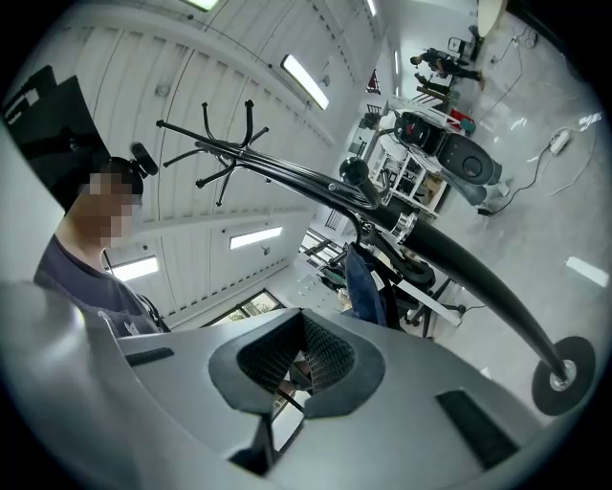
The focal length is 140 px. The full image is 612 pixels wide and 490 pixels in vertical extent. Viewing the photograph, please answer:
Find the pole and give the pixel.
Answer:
[449, 250]

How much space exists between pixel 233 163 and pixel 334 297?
3803mm

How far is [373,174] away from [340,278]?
2965 mm

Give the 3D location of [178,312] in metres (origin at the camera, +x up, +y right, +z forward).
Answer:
(-1.345, -2.323, 2.009)

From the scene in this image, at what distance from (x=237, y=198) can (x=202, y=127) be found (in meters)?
1.094

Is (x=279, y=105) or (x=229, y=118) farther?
(x=279, y=105)

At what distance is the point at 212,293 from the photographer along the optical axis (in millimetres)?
2626

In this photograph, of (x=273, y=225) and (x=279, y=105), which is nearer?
(x=279, y=105)

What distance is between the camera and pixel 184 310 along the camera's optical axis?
6.895 feet

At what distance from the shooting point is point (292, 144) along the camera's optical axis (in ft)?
7.637

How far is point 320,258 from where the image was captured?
4.692m

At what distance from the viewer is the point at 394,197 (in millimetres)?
2862

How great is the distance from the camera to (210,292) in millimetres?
2569

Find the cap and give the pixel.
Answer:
(363, 286)

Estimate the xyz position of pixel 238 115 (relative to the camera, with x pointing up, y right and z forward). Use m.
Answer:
(1.516, -0.793, 1.345)

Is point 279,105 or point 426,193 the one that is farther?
point 426,193

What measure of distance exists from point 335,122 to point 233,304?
479.4cm

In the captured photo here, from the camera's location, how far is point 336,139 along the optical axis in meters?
3.236

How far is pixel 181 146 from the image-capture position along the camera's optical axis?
3.504ft
